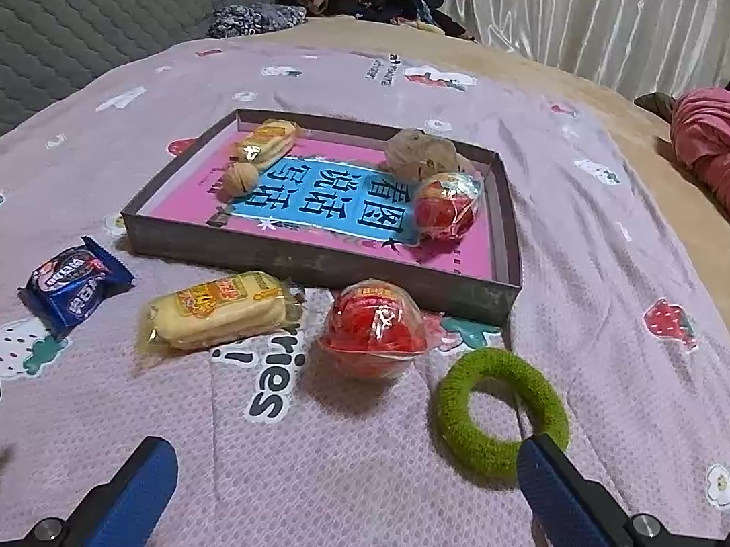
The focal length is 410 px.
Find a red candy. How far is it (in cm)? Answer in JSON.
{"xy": [374, 330], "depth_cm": 19.1}
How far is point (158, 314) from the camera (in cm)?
22.2
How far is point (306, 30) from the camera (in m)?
1.070
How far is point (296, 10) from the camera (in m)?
1.167
